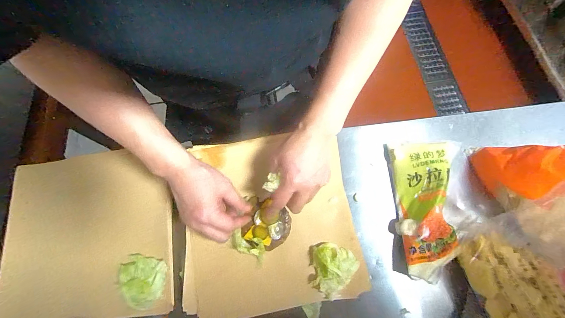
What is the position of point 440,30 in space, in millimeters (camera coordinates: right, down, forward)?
(1021, -832, 1603)

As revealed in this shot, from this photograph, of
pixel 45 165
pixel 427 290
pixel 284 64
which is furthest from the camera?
pixel 427 290

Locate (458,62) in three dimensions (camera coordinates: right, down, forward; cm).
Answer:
(108.6, -59.6, 153.5)

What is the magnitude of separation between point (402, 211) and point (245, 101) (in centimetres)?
34.8

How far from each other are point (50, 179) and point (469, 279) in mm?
824

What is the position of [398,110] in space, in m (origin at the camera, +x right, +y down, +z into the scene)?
(0.745, -0.313, 1.598)

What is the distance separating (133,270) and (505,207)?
66.8 centimetres

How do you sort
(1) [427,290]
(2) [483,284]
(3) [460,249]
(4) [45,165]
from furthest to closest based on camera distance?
1. (1) [427,290]
2. (4) [45,165]
3. (3) [460,249]
4. (2) [483,284]

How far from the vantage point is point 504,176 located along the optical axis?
0.462 metres

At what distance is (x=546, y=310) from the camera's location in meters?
0.333

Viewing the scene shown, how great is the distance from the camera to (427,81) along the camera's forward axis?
1633 mm

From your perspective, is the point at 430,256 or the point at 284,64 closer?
the point at 284,64

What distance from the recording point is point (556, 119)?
1.443 feet

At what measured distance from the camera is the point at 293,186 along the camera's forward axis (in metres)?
0.378

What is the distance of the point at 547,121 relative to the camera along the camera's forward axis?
1.483ft

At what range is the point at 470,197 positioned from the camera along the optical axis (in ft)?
1.617

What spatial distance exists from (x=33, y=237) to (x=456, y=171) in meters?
0.847

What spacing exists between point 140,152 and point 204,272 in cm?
23.5

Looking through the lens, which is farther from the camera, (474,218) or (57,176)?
(57,176)

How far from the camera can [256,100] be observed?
37.9cm

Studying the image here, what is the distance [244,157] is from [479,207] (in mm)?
473

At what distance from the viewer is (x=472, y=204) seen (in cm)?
48.8

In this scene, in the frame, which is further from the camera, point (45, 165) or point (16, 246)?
point (45, 165)
